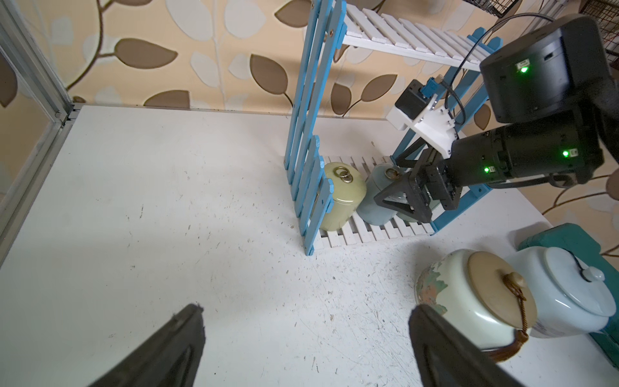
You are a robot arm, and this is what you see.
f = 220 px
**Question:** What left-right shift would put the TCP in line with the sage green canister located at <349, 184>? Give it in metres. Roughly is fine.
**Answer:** right by 0.06

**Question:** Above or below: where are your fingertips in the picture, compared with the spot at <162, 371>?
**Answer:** above

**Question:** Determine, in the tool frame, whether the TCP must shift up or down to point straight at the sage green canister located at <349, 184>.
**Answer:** down

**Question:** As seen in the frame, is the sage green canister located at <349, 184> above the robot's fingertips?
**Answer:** yes

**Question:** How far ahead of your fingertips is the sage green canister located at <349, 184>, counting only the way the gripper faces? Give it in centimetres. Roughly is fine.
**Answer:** 24

